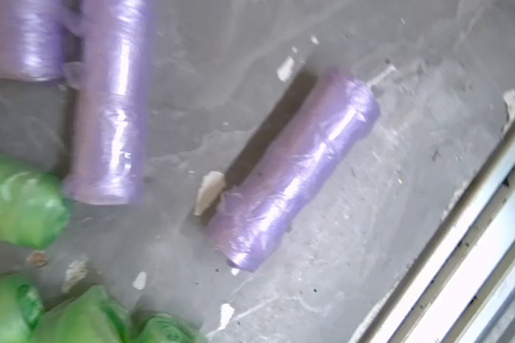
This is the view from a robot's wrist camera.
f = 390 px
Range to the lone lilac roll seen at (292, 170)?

19.2 cm

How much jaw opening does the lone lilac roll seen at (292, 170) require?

3.3 cm

